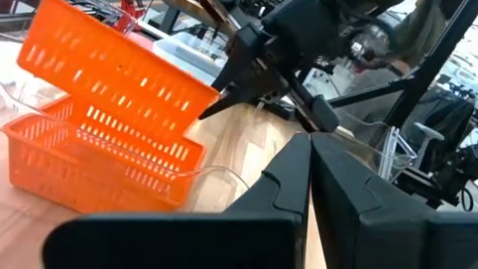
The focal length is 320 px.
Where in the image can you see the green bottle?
not in frame
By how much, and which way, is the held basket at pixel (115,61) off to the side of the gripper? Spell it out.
left: fifteen centimetres
